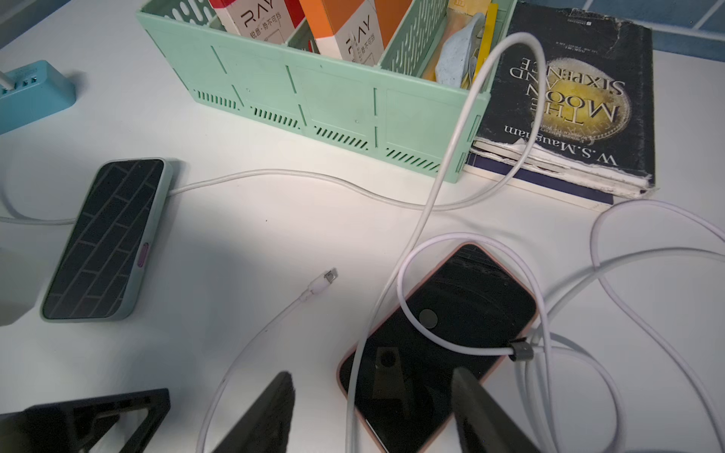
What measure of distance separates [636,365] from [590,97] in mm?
223

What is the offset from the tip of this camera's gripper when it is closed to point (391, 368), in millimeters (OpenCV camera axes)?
(17, 37, 84)

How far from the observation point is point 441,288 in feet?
0.66

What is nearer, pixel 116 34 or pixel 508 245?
pixel 508 245

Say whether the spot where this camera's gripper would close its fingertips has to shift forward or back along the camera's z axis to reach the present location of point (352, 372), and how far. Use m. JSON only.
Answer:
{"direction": "forward", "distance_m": 0.084}

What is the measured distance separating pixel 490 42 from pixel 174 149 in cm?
36.2

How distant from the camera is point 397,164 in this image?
265 mm

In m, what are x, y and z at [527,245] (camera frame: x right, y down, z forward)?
(0.140, 0.009, 0.222)

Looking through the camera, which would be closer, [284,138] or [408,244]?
[408,244]

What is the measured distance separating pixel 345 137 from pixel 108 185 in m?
0.24

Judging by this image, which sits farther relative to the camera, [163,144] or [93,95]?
[93,95]

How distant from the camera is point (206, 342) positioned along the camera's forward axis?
0.20 m

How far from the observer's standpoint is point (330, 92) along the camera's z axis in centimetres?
22.1

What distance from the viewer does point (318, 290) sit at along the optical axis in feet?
0.70

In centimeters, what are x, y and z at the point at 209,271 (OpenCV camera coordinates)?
(-14.2, 3.1, 23.0)

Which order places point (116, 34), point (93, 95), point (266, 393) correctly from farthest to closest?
point (116, 34) > point (93, 95) > point (266, 393)

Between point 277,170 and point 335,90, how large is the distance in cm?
10.0

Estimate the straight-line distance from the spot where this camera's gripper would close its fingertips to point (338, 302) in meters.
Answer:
0.12

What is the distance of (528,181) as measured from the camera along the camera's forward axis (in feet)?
0.78

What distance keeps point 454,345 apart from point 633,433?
123 mm

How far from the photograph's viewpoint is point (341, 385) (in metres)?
0.18

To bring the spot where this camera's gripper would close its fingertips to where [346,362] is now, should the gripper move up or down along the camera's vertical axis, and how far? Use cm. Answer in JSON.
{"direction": "down", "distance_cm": 3.6}

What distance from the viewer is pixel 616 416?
0.556 ft

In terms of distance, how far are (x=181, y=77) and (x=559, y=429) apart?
1.498 feet

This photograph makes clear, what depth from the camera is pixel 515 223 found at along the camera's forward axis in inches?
9.09

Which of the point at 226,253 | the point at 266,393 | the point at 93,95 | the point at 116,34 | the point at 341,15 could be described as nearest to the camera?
the point at 266,393

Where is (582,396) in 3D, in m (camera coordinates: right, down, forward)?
(0.148, 0.103, 0.174)
